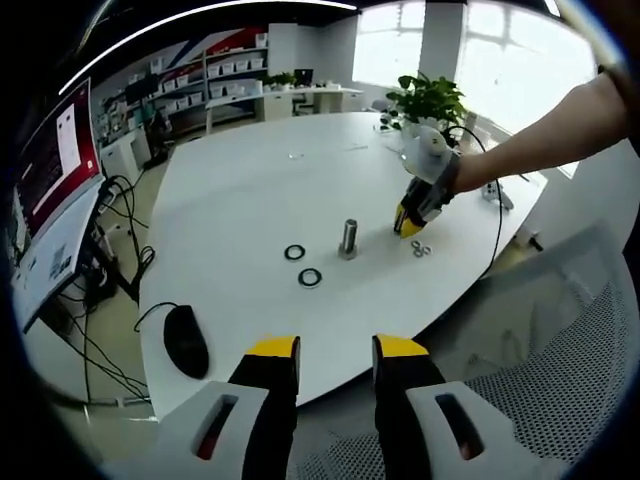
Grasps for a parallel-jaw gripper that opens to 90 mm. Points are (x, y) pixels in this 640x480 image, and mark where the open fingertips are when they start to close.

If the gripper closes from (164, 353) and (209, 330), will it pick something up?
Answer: Yes

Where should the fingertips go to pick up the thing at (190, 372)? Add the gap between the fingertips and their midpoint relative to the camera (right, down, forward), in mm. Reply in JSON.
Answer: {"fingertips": [[166, 352], [206, 330]], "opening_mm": 81, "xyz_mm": [-207, 139, 223]}

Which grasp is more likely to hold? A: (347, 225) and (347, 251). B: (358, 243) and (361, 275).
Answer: A

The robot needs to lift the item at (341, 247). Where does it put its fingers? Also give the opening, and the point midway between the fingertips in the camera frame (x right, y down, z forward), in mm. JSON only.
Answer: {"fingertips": [[328, 236], [368, 235]], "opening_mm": 64, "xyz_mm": [26, -12, 337]}

